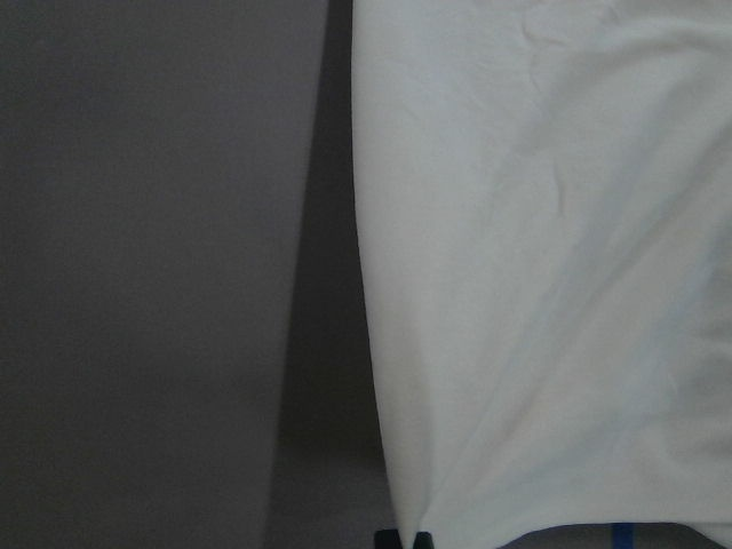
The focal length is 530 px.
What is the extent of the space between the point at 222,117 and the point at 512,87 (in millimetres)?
130

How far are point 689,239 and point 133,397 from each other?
0.823ft

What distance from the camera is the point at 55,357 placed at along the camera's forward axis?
0.626 ft

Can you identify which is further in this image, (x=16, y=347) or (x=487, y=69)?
(x=487, y=69)

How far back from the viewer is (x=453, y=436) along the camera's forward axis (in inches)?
7.14

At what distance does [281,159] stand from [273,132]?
0.01 metres

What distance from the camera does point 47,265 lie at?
0.19 metres

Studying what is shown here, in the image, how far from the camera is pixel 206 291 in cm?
20.5

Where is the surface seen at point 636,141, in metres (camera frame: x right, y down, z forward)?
(0.128, -0.065, 0.252)

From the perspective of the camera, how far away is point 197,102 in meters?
0.21

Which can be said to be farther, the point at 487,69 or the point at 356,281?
the point at 487,69

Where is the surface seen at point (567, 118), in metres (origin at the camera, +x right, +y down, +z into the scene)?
(0.094, -0.074, 0.248)

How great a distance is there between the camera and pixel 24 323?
19.0 centimetres

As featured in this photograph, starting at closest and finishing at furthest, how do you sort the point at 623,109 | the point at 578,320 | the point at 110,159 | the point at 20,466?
1. the point at 20,466
2. the point at 110,159
3. the point at 578,320
4. the point at 623,109

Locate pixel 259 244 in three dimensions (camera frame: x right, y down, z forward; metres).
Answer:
(-0.043, -0.013, 0.212)

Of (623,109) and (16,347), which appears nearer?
(16,347)

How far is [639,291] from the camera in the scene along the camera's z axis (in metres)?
0.24

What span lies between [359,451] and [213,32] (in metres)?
0.18

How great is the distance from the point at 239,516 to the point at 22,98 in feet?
0.58

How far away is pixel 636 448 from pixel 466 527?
0.10m

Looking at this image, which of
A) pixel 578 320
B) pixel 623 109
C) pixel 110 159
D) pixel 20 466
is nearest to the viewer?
pixel 20 466

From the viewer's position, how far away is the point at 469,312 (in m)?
0.20

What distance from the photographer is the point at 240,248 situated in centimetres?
21.0
